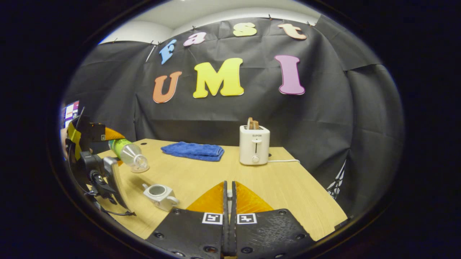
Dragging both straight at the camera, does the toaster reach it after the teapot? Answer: yes
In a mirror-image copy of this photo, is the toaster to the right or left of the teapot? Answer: left
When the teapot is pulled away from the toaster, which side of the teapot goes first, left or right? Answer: left
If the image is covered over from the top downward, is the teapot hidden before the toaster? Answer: no
